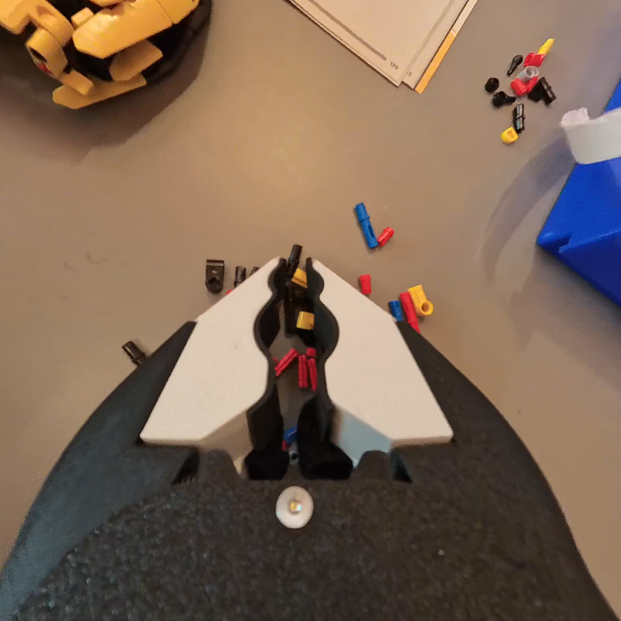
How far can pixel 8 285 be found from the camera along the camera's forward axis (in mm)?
125

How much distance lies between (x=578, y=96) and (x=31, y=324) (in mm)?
337

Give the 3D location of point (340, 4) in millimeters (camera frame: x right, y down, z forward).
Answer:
(17, -173, 163)

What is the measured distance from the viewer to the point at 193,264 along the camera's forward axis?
14.3cm

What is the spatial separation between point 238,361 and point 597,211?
0.18 metres

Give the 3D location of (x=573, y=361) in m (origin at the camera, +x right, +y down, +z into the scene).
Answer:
(0.155, 0.029, 0.190)

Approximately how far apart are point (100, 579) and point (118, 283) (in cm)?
11.9

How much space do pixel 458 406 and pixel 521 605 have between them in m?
0.03

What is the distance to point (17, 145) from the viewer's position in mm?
127

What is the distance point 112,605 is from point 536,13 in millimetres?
328

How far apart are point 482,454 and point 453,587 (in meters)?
0.03

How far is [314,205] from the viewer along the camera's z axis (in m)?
0.16

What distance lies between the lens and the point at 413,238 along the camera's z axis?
0.17 meters

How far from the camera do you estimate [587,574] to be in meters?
0.05

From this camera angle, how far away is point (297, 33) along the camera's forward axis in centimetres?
15.8

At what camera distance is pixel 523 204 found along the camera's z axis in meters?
0.19

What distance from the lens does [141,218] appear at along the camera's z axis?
0.14m

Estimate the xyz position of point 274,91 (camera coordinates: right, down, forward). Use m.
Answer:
(-0.019, -0.116, 0.154)
